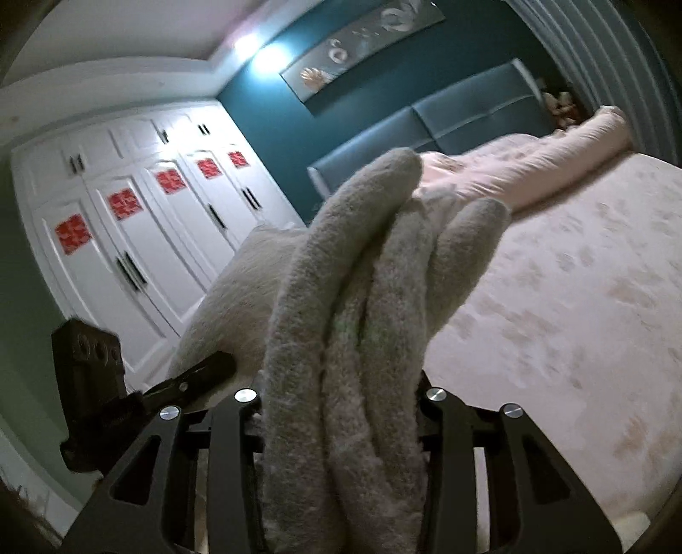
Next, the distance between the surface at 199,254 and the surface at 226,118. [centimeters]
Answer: about 155.1 centimeters
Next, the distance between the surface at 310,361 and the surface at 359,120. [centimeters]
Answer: about 211.3 centimeters
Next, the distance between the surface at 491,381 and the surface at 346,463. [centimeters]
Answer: about 40.5 centimeters
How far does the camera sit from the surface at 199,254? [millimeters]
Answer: about 1481 millimeters
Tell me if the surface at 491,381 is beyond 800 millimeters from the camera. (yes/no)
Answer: no
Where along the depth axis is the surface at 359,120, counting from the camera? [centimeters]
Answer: about 178.0 centimeters
